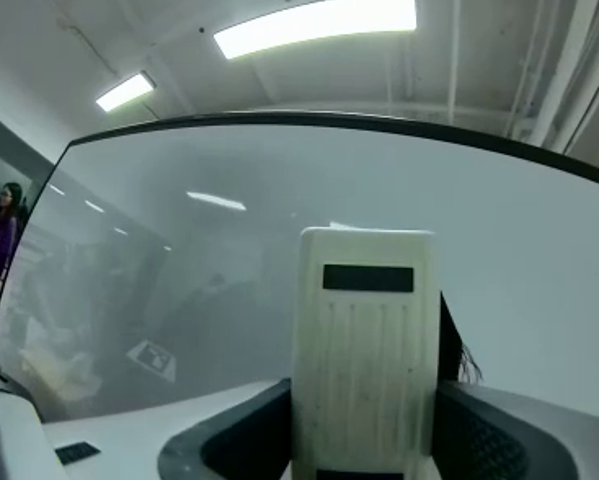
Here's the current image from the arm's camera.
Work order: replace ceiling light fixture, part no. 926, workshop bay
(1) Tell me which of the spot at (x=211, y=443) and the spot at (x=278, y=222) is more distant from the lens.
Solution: The spot at (x=278, y=222).
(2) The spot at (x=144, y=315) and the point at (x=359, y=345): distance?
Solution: 23.1 centimeters.
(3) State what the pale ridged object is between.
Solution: The pale ridged object is between the two dark gripper fingers.
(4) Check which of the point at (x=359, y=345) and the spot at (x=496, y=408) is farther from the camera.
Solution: The point at (x=359, y=345).
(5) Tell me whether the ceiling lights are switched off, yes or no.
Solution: No, the ceiling lights are on.
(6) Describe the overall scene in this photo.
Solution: A pale, ridged rectangular object with dark patches stands upright between two dark gripper fingers above a white surface. Behind it is a large, glossy grey-white panel with a dark top edge, showing faint reflections. Bright light fixtures hang from a white ceiling, and a person is partly visible at the left edge.
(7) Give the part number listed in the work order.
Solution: Part no. 926
